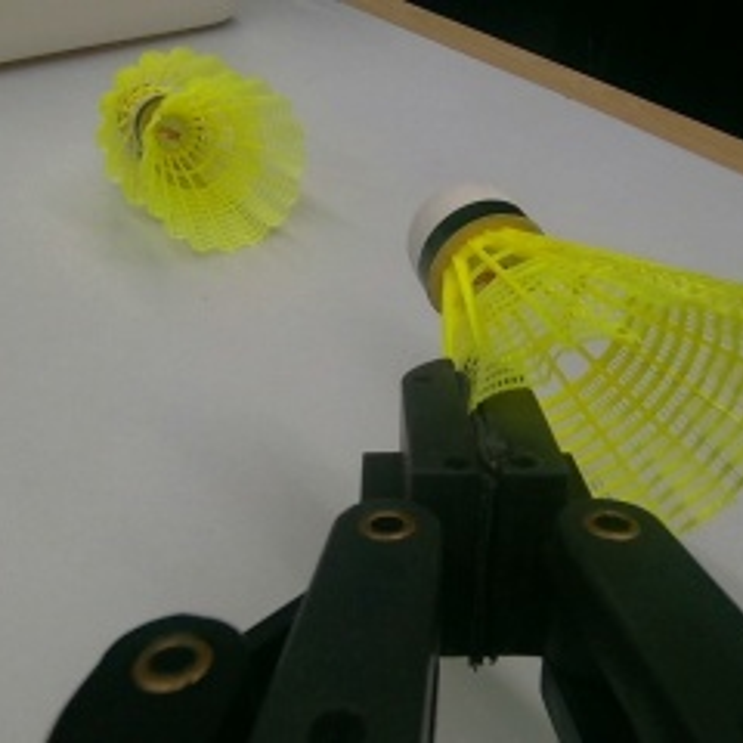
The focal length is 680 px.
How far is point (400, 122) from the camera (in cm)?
36.0
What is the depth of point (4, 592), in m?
0.159
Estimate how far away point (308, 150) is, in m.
0.327
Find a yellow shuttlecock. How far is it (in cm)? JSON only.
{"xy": [199, 134], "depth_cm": 26.3}
